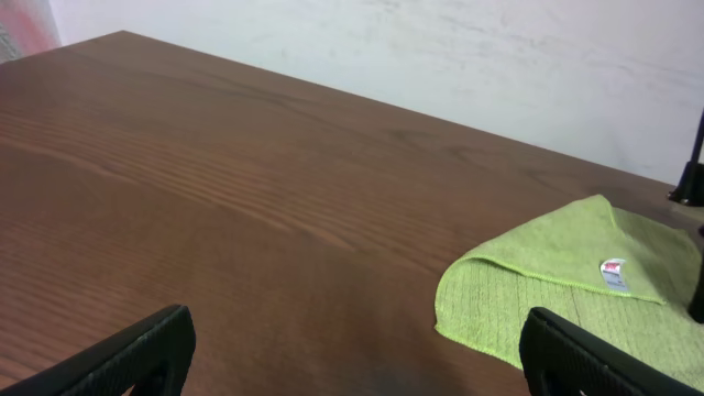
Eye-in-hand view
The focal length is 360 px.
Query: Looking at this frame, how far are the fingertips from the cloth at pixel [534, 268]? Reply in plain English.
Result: The gap from the gripper tips to the cloth at pixel [534, 268] is around 0.312m.
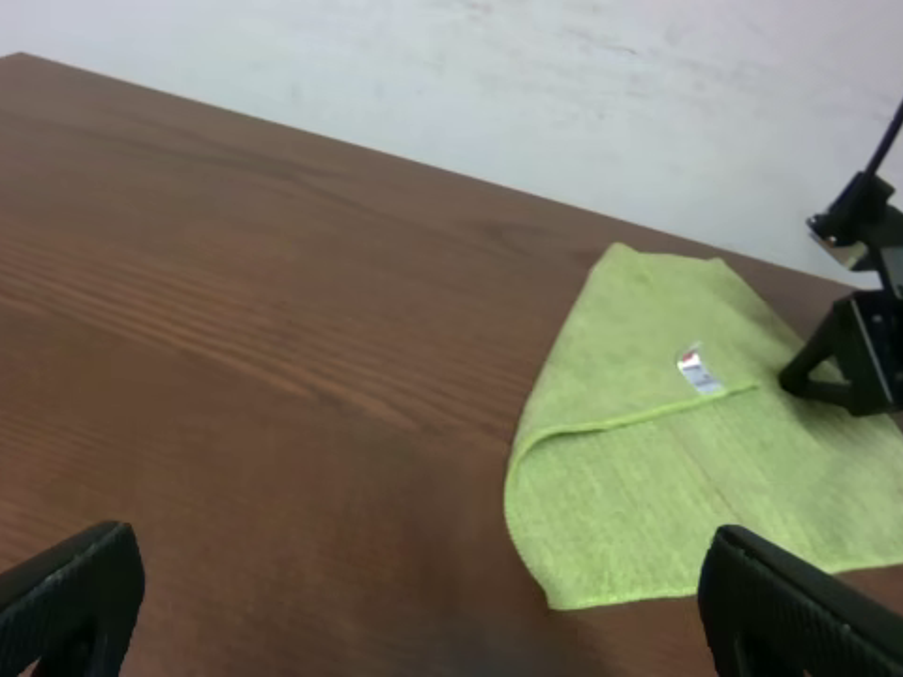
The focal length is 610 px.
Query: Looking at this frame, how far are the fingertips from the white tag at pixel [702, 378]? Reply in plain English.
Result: The gap from the gripper tips to the white tag at pixel [702, 378] is around 0.375m.
